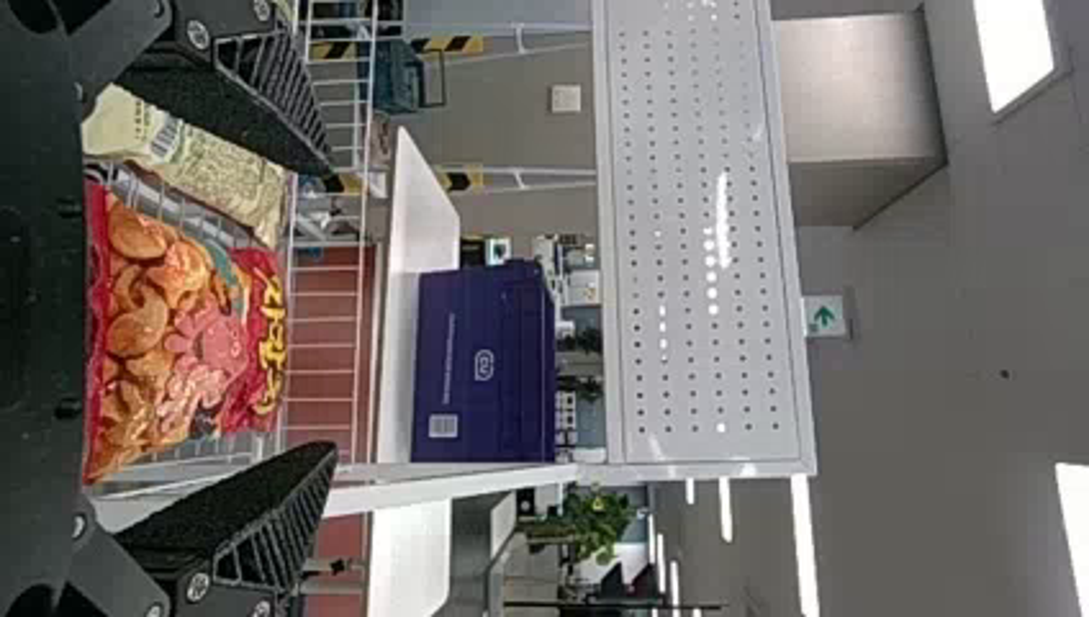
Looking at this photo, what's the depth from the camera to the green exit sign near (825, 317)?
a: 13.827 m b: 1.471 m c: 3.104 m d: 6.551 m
c
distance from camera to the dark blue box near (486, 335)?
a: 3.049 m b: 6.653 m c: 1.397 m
c
